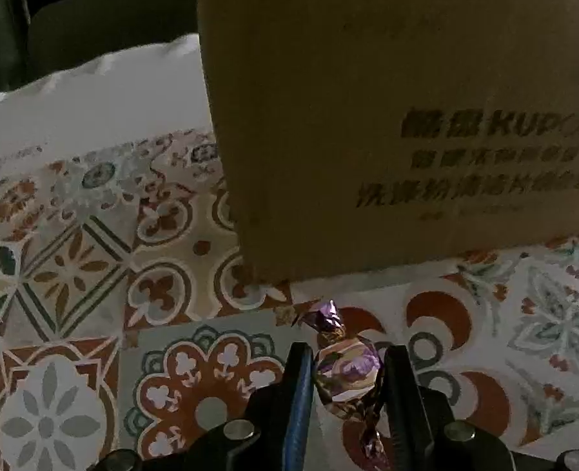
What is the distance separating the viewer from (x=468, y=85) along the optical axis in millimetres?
125

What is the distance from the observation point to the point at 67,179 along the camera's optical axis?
0.967ft

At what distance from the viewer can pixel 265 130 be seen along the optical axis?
0.134m

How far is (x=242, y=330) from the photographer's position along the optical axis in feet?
0.611

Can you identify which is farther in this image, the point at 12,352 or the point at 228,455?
the point at 12,352

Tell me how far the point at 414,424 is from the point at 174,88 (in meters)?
0.401

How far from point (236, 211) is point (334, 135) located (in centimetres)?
5.1

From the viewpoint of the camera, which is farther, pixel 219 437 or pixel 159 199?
pixel 159 199

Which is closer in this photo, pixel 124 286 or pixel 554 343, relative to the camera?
pixel 554 343

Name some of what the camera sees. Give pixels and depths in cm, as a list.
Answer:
- purple candy [345, 378]: 10.8 cm
- tile-patterned cloth [50, 308]: 20.4 cm

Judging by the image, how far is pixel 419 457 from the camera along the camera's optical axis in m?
0.070

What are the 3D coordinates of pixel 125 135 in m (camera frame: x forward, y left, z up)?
(0.330, 0.150, 0.090)

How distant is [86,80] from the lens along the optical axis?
1.512 ft

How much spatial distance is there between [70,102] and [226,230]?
0.335 metres

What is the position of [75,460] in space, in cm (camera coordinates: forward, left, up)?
(14.2, 10.4, -9.9)

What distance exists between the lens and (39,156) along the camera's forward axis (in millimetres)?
330

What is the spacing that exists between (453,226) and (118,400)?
18.2cm

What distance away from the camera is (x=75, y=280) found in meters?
0.217
